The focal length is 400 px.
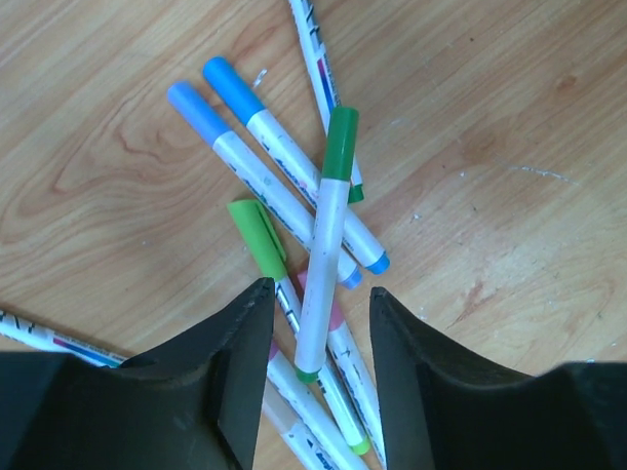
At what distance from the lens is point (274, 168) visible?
191 millimetres

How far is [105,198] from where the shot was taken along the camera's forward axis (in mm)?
195

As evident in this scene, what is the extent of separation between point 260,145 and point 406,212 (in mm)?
77

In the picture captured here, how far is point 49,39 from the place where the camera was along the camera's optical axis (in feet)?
0.609

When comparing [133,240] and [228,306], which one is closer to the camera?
[228,306]

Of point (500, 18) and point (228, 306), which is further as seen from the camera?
point (500, 18)

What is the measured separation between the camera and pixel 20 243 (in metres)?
0.198

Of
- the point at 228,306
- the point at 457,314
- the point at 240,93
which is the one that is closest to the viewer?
the point at 228,306

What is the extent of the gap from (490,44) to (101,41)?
0.179m

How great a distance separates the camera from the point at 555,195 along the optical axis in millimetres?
191

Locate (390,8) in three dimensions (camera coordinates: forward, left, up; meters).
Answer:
(0.182, -0.035, 0.103)

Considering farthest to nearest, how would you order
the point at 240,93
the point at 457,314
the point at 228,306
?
the point at 457,314 > the point at 240,93 > the point at 228,306

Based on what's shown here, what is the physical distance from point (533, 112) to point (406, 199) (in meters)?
0.072

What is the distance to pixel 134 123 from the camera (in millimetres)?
190

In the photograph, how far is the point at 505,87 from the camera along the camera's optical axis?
0.608 ft

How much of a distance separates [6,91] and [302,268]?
0.161 m

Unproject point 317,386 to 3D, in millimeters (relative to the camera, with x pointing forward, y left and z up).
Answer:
(204, -2, -77)

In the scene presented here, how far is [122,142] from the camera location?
0.191 meters

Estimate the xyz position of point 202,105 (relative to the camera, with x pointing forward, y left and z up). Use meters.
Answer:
(0.181, 0.050, 0.058)

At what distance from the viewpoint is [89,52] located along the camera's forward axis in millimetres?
186

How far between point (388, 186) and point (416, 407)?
0.135 meters

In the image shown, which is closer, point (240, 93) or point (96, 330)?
point (240, 93)

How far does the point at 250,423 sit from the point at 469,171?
14.8 centimetres
